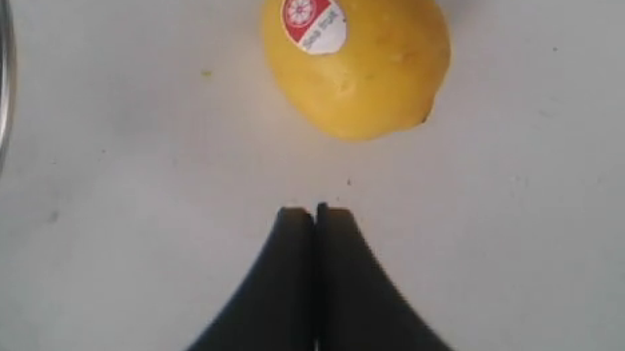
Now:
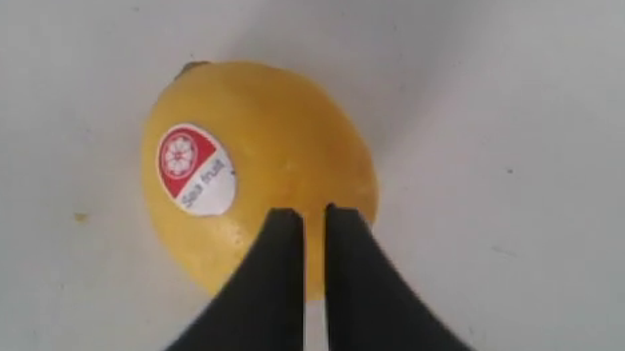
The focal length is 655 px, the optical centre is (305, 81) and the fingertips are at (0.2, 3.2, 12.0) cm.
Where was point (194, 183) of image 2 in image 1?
[313, 29]
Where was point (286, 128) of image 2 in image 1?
out of view
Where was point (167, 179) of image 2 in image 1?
[290, 28]
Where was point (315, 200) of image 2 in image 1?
[406, 46]
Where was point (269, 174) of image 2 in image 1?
[371, 23]
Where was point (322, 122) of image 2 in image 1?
out of view
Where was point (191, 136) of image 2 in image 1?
out of view
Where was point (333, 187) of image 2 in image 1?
[418, 38]
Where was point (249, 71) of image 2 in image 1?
out of view
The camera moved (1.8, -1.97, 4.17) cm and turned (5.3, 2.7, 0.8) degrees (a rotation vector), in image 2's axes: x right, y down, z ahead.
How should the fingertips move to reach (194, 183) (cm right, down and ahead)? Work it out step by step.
Same point in image 1: (313, 29)
Lens distortion: small
Corrected for the turn = (313, 29) rotated by (-5.3, -2.7, -0.8) degrees = (282, 90)
Parallax in y = 90 - 183 = -93 px
Pixels from centre = 90 - 81 = 9 px
Depth = (focal length * move down - pixels from centre * move ahead) / parallax = (655 * (-1.97) - 9 * 4.17) / (-93) = (-1290.35 - 37.53) / (-93) = -1327.88 / (-93) = 14.3 cm
Right of the camera = (x - centre x) * depth / focal length = (194 - 305) * 14.3 / 655 = -2.4 cm
Down from the camera = (y - centre y) * depth / focal length = (183 - 81) * 14.3 / 655 = 2.2 cm
From the fingertips = (right, down, depth) - fingertips = (-2.4, 2.2, 14.3) - (0.2, 3.2, 12.0) = (-2.6, -1.0, 2.3) cm
Between the fingers? no
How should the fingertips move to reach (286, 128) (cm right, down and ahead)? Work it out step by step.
Same point in image 1: out of view, so can't triangulate
Depth ~ 14.9 cm
Right of the camera = (x - centre x) * depth / focal length = (286 - 305) * 14.9 / 655 = -0.4 cm
Down from the camera = (y - centre y) * depth / focal length = (128 - 81) * 14.9 / 655 = 1.1 cm
From the fingertips = (right, down, depth) - fingertips = (-0.4, 1.1, 14.9) - (0.2, 3.2, 12.0) = (-0.6, -2.1, 2.9) cm
Between the fingers? no
